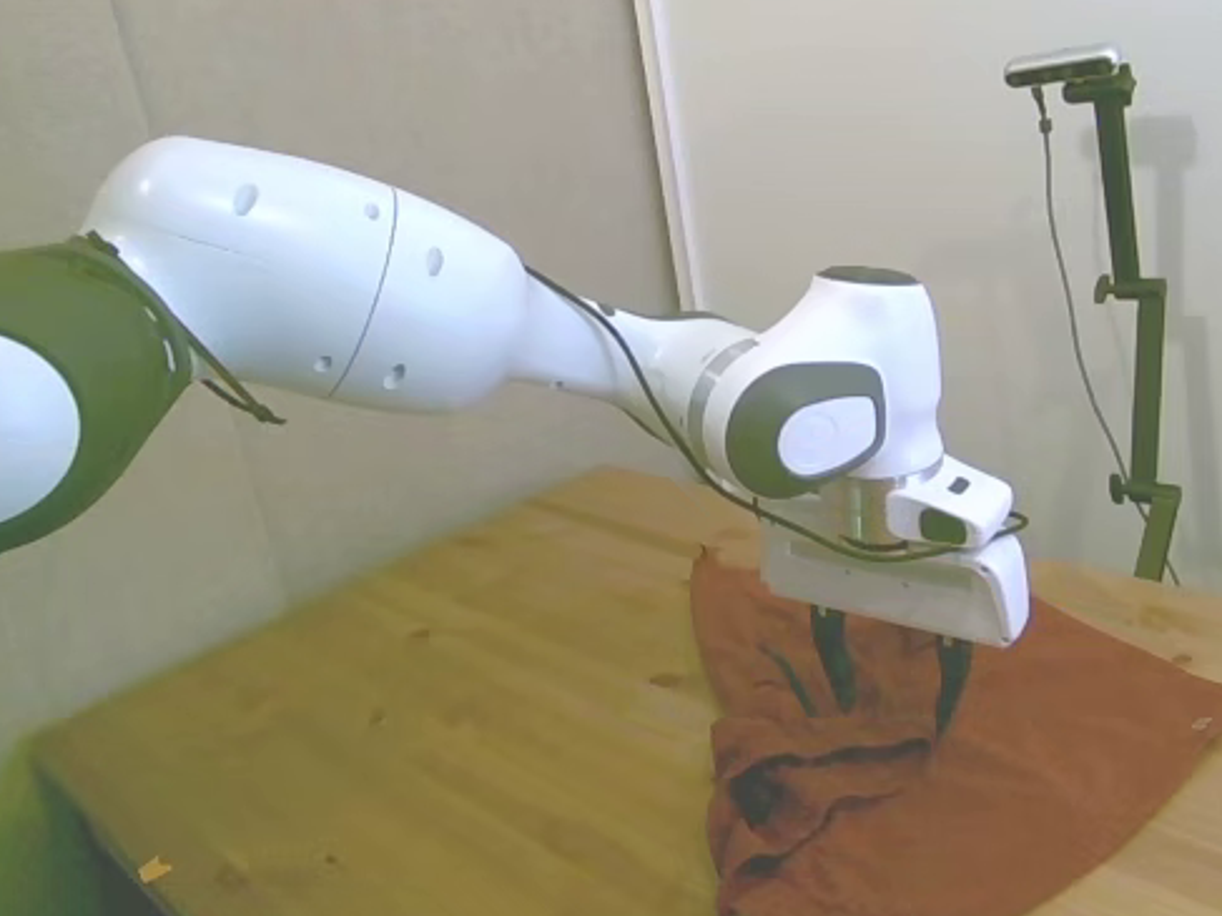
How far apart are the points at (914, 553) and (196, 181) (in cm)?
47.8
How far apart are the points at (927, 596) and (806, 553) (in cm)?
9.5
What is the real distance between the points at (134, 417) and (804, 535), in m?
0.461
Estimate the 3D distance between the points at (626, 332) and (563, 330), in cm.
4.8
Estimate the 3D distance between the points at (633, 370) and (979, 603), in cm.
27.7
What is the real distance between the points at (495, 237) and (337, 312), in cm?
8.9
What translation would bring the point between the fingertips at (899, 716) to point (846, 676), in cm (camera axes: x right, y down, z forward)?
-3.9, -2.8, 0.8
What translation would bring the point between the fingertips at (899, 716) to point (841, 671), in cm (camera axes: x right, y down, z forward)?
-4.3, -3.3, 0.2
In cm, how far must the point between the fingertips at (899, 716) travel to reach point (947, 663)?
8.1
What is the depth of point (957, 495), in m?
0.654
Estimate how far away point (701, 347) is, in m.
0.644
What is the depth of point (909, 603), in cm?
69.2
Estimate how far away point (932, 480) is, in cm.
65.9
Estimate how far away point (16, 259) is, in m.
0.358
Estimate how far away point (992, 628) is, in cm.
66.2
